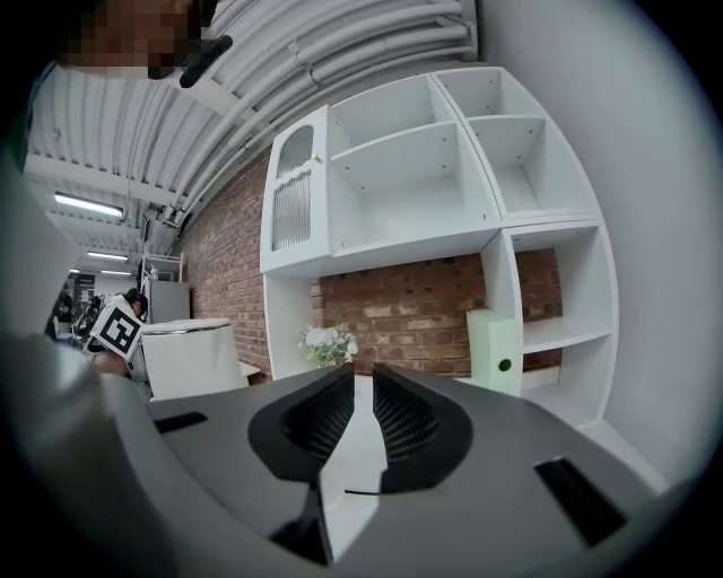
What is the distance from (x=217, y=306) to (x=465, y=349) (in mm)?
1950

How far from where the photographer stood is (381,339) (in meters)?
0.71

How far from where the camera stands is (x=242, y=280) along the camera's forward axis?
115.3cm

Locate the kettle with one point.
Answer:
(191, 355)

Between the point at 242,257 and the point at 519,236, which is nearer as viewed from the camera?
the point at 519,236

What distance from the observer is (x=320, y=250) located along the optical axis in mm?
439

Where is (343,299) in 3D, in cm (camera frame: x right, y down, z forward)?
(-9.2, 7.7, 78.6)

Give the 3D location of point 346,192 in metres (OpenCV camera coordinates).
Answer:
(-0.062, -0.322, 0.561)

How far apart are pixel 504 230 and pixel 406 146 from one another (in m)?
0.38

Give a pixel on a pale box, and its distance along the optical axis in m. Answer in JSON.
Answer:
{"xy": [495, 352], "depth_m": 0.268}

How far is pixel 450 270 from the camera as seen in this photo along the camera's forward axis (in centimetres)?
61.2

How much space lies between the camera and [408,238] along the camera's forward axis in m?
0.37

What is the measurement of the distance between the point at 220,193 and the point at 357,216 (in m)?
2.09

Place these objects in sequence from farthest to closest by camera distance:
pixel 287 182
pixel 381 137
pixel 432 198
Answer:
pixel 381 137
pixel 432 198
pixel 287 182

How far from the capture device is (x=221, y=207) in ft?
4.83

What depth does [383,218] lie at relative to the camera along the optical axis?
2.143 ft

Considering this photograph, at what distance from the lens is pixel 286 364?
57.9 centimetres

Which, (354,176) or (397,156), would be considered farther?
(354,176)

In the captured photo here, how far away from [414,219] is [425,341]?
18.68 inches
